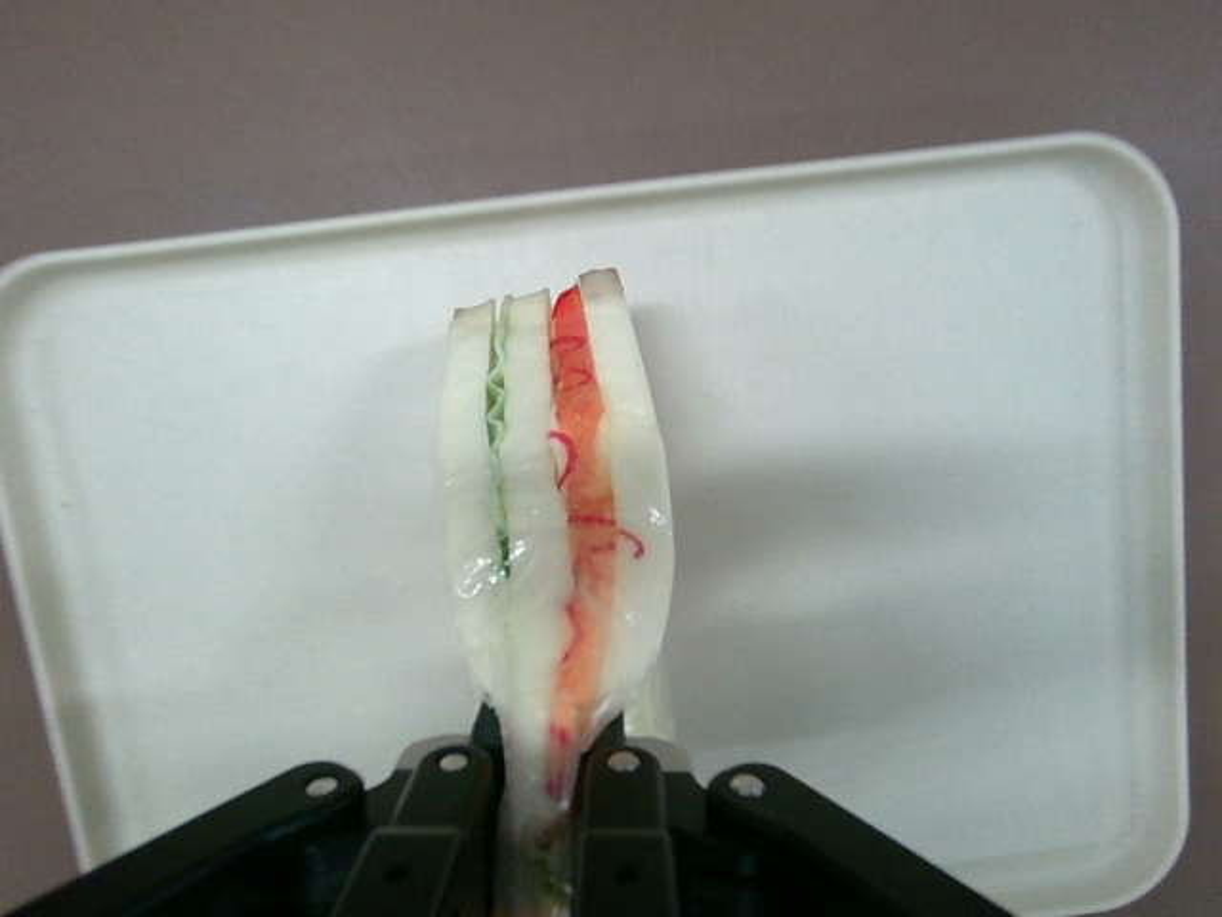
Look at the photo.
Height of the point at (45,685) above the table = 0.0 cm.
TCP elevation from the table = 8.8 cm.
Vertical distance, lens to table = 24.4 cm.
